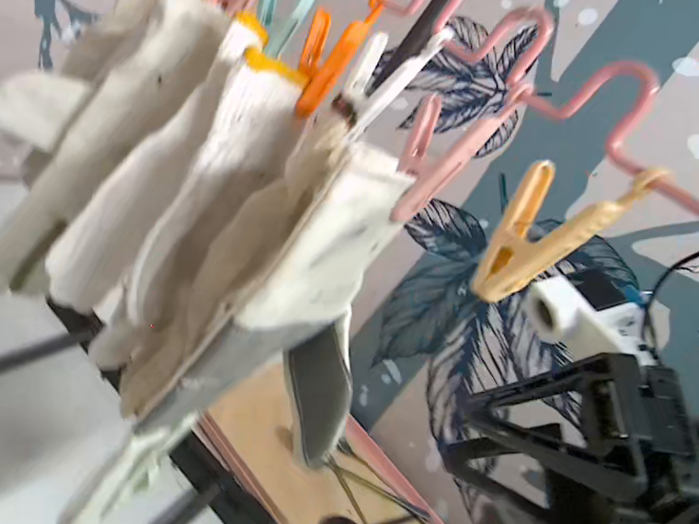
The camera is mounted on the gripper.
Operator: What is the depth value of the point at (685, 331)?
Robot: Maybe 30.4 inches.
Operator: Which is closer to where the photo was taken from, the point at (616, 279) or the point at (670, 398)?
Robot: The point at (670, 398) is closer to the camera.
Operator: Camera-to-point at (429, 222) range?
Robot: Its depth is about 33.3 inches.
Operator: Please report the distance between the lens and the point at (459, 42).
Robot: Maybe 31.8 inches.
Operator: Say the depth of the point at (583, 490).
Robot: The depth is 16.8 inches.
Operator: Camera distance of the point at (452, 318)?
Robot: Approximately 33.4 inches.
